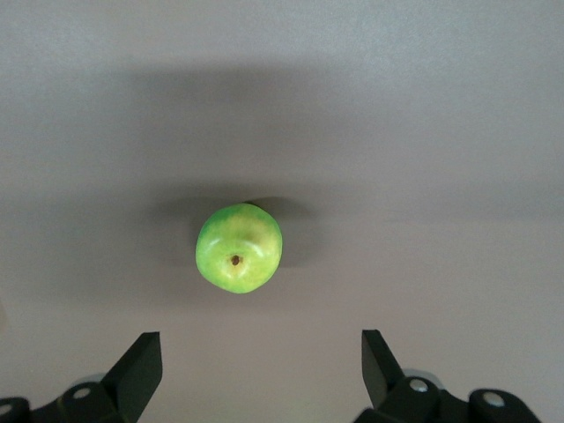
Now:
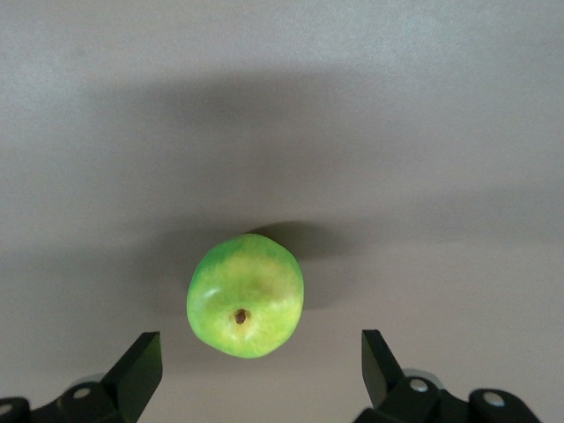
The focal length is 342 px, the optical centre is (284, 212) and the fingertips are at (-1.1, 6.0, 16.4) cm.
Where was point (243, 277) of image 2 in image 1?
[240, 231]
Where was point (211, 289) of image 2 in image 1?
[216, 238]
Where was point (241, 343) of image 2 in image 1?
[234, 279]
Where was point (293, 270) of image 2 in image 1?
[276, 231]
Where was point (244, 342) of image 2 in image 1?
[236, 279]
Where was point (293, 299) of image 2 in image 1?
[274, 250]
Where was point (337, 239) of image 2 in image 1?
[310, 211]
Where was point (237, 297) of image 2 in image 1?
[234, 245]
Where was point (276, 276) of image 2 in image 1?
[263, 232]
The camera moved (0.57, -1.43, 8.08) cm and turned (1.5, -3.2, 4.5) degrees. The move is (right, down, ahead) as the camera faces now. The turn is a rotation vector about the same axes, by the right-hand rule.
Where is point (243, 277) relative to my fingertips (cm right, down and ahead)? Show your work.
Match in image 1: (240, 231)
Lens distortion: small
Without the rotation = (240, 231) rotated by (-1.5, 3.2, -4.5) degrees = (261, 242)
Parallax in y = 242 - 277 = -35 px
Pixels from centre = 242 - 212 = 30 px
Depth = (focal length * move down - pixels from centre * move ahead) / parallax = (342 * (-1.43) - 30 * 8.08) / (-35) = (-489.06 - 242.4) / (-35) = -731.46 / (-35) = 20.9 cm
Right of the camera = (x - centre x) * depth / focal length = (243 - 284) * 20.9 / 342 = -2.5 cm
Down from the camera = (y - centre y) * depth / focal length = (277 - 212) * 20.9 / 342 = 4.0 cm
Offset = (right, down, depth) - fingertips = (-2.5, 4.0, 20.9) - (-1.1, 6.0, 16.4) = (-1.4, -2.0, 4.5) cm
Between the fingers? no
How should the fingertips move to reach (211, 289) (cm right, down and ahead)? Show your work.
Match in image 1: (216, 238)
Lens distortion: small
Without the rotation = (216, 238) rotated by (-1.5, 3.2, -4.5) degrees = (238, 251)
Parallax in y = 251 - 289 = -38 px
Pixels from centre = 251 - 212 = 39 px
Depth = (focal length * move down - pixels from centre * move ahead) / parallax = (342 * (-1.43) - 39 * 8.08) / (-38) = (-489.06 - 315.12) / (-38) = -804.18 / (-38) = 21.2 cm
Right of the camera = (x - centre x) * depth / focal length = (211 - 284) * 21.2 / 342 = -4.5 cm
Down from the camera = (y - centre y) * depth / focal length = (289 - 212) * 21.2 / 342 = 4.8 cm
Offset = (right, down, depth) - fingertips = (-4.5, 4.8, 21.2) - (-1.1, 6.0, 16.4) = (-3.4, -1.2, 4.8) cm
Between the fingers? no
